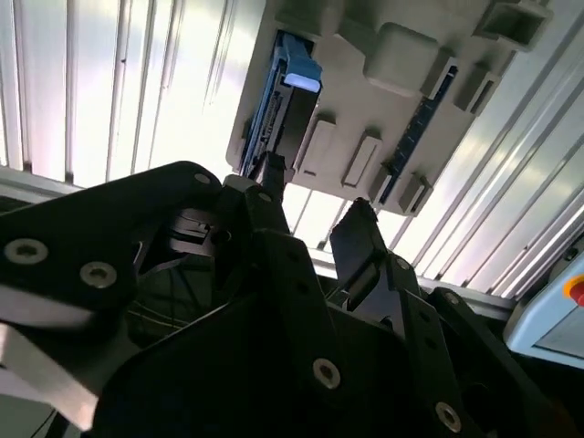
distance camera the point at (317,241)
Answer:
Approximately 42.3 cm
What's the z-distance of the point at (403,324) from the camera?
Answer:
Approximately 8.8 cm
Given the point at (342,191) and the point at (422,358), return the one closer to the camera.
Answer:
The point at (422,358)
Of the point at (201,241) and the point at (37,215), which lies nearer to the camera?
Answer:
The point at (37,215)
Give the depth of the point at (99,277) relative to the camera.
Answer:
Approximately 6.4 cm
Give the 3D distance separating the point at (201,241) and the point at (37,215).
Answer:
Approximately 4.4 cm
